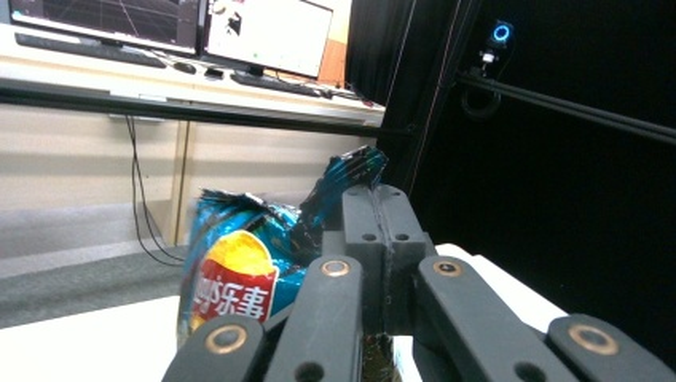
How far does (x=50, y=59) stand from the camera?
42.53 inches

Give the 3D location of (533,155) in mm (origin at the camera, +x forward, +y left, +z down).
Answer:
(1420, -804, -150)

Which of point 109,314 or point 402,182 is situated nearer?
point 109,314

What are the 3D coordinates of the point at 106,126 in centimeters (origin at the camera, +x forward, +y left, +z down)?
(118.0, 79.8, -22.3)

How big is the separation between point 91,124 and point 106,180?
215 mm

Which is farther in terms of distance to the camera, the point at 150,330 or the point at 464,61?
the point at 464,61

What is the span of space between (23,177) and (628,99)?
201.5 cm

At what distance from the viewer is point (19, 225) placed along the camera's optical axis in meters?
1.191

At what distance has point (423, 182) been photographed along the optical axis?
1.760 m

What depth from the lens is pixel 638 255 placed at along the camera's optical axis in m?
1.165

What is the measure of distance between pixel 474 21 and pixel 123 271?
1.743 metres

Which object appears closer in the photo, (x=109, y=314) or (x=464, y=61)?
(x=109, y=314)

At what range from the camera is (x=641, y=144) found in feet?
3.750

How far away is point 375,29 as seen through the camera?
2.144m

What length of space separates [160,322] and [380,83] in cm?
207.0

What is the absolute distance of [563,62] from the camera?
1.310m

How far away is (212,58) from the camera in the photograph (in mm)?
1644
